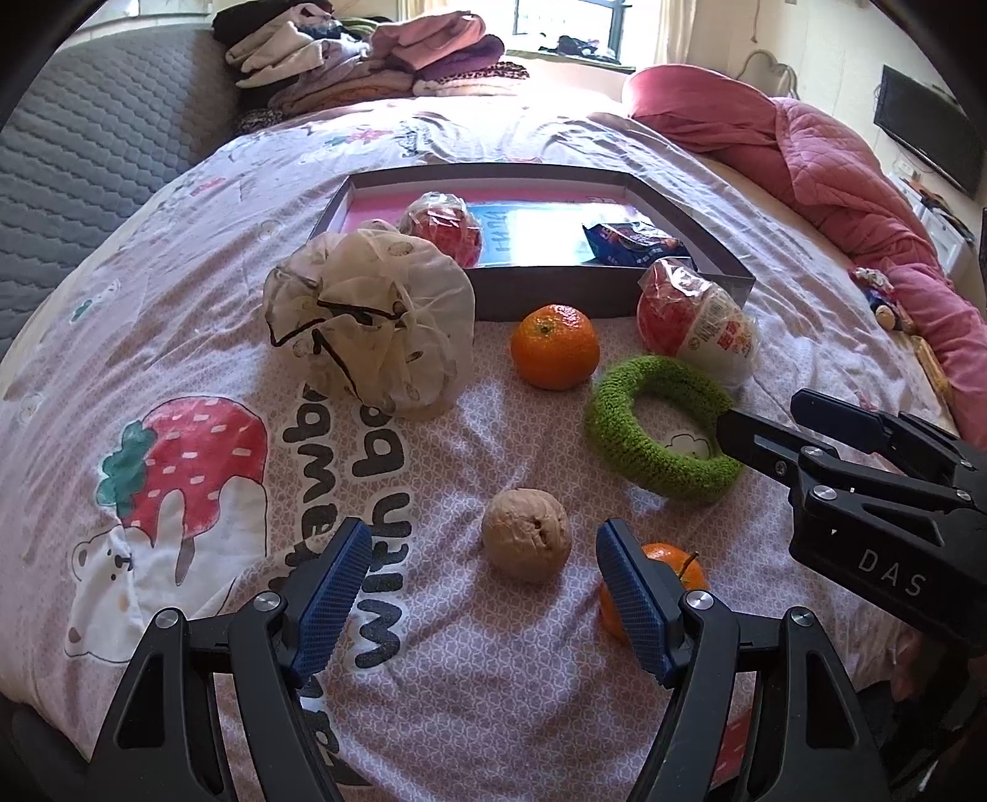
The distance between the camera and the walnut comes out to 11.9 cm.
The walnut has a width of 3.0 cm.
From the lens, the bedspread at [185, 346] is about 19.6 cm away.
